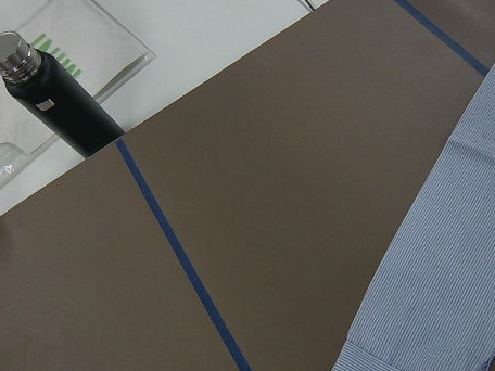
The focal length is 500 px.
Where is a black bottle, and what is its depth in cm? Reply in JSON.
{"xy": [36, 79], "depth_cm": 60.7}
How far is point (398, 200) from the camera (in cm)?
53.9
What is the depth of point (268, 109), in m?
0.624
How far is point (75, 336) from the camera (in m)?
0.549
